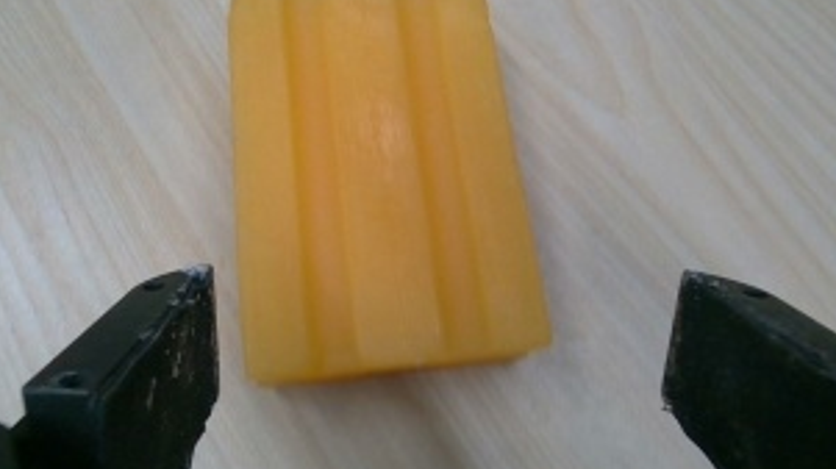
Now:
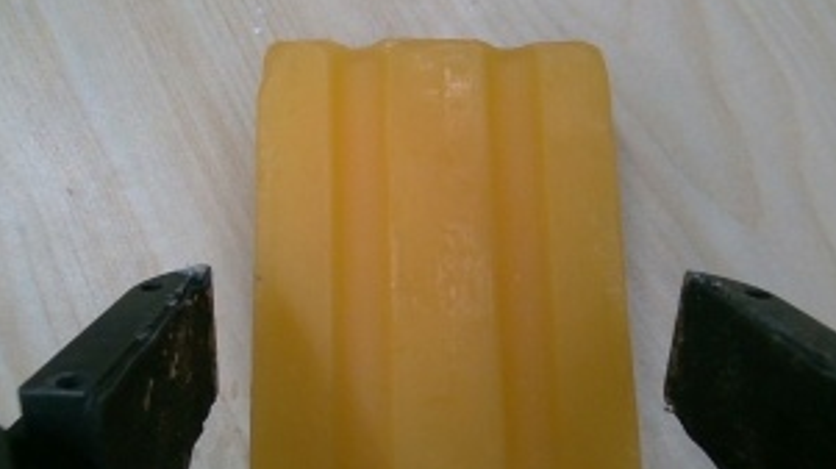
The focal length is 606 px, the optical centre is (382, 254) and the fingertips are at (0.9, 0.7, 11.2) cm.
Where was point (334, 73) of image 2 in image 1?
[284, 7]
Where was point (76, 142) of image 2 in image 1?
[86, 92]
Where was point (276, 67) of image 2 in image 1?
[240, 4]
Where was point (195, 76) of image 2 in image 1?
[179, 39]
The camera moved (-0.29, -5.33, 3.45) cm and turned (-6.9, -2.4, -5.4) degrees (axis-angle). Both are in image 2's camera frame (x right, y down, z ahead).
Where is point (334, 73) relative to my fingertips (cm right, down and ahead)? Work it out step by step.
In image 1: (284, 7)
Lens distortion: small
Without the rotation = (284, 7) rotated by (6.9, 2.4, 5.4) degrees = (333, -89)
Disparity in y = -89 − 73 = -162 px
Pixels from centre = -89 − 254 = -343 px
Depth = (focal length × move down − pixels from centre × move ahead) / disparity = (606 × (-5.33) − (-343) × 3.45) / (-162) = (-3229.98 − (-1183.35)) / (-162) = -2046.63 / (-162) = 12.6 cm
Right of the camera = (x − centre x) × depth / focal length = (334 − 382) × 12.6 / 606 = -1.0 cm
Down from the camera = (y − centre y) × depth / focal length = (73 − 254) × 12.6 / 606 = -3.8 cm
Offset = (right, down, depth) − fingertips = (-1.0, -3.8, 12.6) − (0.9, 0.7, 11.2) = (-1.9, -4.5, 1.4) cm
Between the fingers? no
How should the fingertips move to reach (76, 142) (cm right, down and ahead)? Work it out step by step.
In image 1: (86, 92)
Lens distortion: small
Without the rotation = (86, 92) rotated by (6.9, 2.4, 5.4) degrees = (125, -12)
Disparity in y = -12 − 142 = -154 px
Pixels from centre = -12 − 254 = -266 px
Depth = (focal length × move down − pixels from centre × move ahead) / disparity = (606 × (-5.33) − (-266) × 3.45) / (-154) = (-3229.98 − (-917.7)) / (-154) = -2312.28 / (-154) = 15.0 cm
Right of the camera = (x − centre x) × depth / focal length = (76 − 382) × 15.0 / 606 = -7.6 cm
Down from the camera = (y − centre y) × depth / focal length = (142 − 254) × 15.0 / 606 = -2.8 cm
Offset = (right, down, depth) − fingertips = (-7.6, -2.8, 15.0) − (0.9, 0.7, 11.2) = (-8.5, -3.5, 3.8) cm
Between the fingers? no
